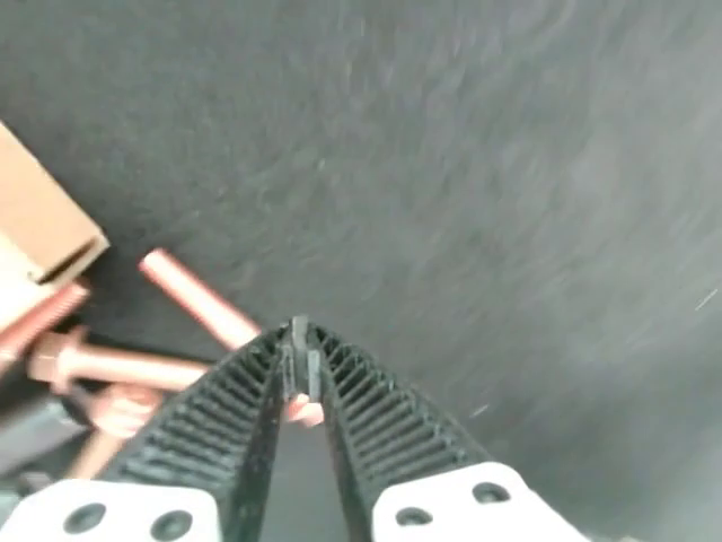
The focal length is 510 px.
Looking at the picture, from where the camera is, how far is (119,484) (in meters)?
0.076

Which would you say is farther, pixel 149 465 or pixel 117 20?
pixel 117 20

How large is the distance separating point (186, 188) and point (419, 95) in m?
0.081

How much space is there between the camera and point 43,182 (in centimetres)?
16.3

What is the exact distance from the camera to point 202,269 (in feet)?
0.562

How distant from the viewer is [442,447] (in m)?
0.090

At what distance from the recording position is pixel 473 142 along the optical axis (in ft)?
0.549

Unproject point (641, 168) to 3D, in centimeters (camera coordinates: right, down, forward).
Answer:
(9.3, -3.3, 17.0)

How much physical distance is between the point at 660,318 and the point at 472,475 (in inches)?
5.14

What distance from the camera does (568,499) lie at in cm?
18.9

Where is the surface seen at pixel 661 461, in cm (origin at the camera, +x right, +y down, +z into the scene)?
(10.9, 7.1, 18.7)

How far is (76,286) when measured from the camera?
6.36 inches

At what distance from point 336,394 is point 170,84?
0.379ft

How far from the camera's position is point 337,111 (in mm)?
165

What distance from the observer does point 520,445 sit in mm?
185

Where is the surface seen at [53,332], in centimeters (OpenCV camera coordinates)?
(-10.2, 2.1, 16.9)

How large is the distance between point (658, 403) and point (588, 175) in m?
0.086

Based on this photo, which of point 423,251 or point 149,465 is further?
point 423,251

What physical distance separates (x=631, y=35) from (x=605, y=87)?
0.059ft

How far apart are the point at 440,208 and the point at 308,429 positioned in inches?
3.58

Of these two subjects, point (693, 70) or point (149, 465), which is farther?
point (693, 70)
